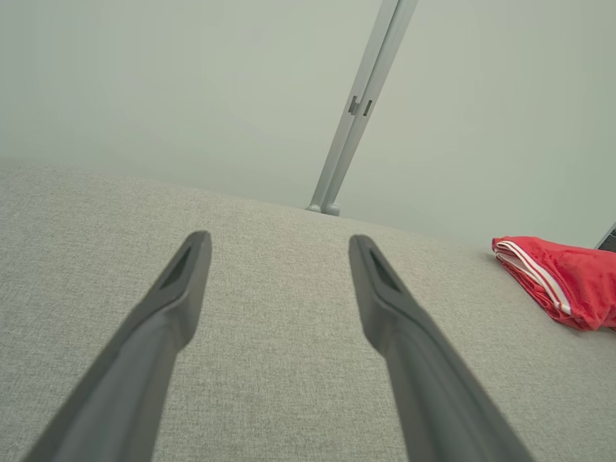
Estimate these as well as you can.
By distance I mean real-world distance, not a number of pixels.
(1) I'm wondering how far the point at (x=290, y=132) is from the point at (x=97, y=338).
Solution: 58.9 cm.
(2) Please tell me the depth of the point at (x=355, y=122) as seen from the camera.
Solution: 75.5 cm.
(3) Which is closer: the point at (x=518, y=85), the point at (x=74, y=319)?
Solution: The point at (x=74, y=319).
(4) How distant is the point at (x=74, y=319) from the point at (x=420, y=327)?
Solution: 23.5 cm.
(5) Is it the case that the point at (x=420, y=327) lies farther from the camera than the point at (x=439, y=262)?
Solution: No.
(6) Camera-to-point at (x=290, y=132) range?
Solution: 72.4 cm.
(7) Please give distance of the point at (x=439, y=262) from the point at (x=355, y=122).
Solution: 39.9 cm.
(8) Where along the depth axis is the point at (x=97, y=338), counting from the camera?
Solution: 21.5 cm.
